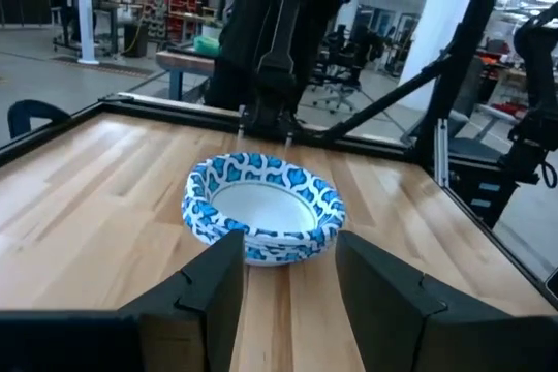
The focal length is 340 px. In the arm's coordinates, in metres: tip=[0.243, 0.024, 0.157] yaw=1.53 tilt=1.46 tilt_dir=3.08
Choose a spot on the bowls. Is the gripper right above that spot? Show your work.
Bowls: pixel (264, 207)
Where the gripper would land: below the image
Gap right in the image ≈ 0.010 m
Gap up in the image ≈ 0.294 m
Image right, in the arm's axes = (cos(yaw), sin(yaw)) = (cos(1.53), sin(1.53)) = (0.041, 0.999)
Image up, in the arm's axes = (-sin(yaw), cos(yaw)) = (-0.999, 0.041)
Move = gap right · image right + gap up · image up = 0.010 · (0.041, 0.999) + 0.294 · (-0.999, 0.041) = (-0.293, 0.022) m
Goal = tip + move = (0.243, 0.024) + (-0.293, 0.022) = (-0.050, 0.046) m
Distance to move = √((-0.293)² + 0.022²) = 0.294 m
Lined up (within 0.02 m)? 0.294 ≥ 0.02, so no
